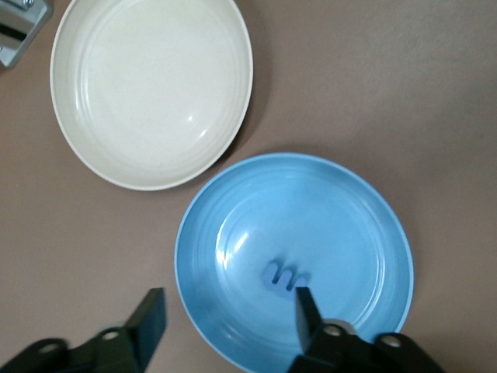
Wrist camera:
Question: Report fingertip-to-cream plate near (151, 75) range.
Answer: approximately 225mm

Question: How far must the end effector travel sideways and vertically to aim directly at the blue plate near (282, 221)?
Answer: right by 40mm, then up by 17mm

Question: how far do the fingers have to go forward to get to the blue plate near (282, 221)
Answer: approximately 109mm

